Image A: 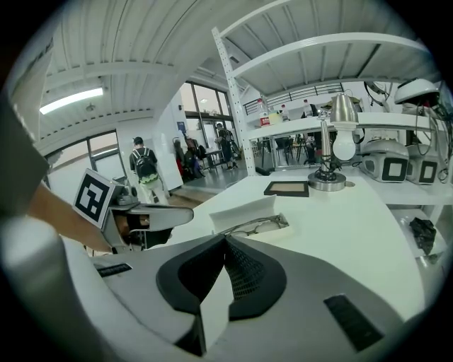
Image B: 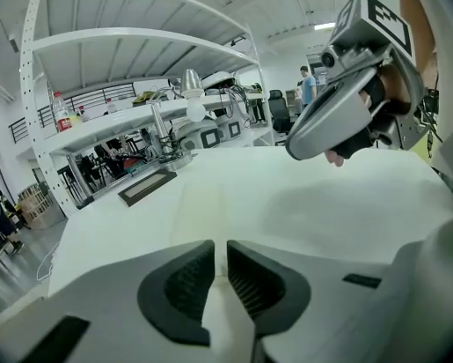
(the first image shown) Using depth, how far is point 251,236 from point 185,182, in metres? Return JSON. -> {"result_m": 3.48}
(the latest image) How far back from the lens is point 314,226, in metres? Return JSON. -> {"result_m": 0.12}
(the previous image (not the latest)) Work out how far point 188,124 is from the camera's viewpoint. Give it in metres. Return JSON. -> {"result_m": 3.70}
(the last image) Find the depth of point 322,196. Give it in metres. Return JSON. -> {"result_m": 0.16}
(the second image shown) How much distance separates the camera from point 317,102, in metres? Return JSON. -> {"result_m": 0.12}
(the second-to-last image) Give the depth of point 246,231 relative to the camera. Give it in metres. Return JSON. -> {"result_m": 0.21}
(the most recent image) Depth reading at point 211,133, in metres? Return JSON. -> {"result_m": 1.03}
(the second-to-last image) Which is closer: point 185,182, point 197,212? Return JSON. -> {"result": "point 197,212"}
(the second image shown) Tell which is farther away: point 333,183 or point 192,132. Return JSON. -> {"result": "point 192,132"}
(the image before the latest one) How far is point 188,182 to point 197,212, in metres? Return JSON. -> {"result_m": 3.15}
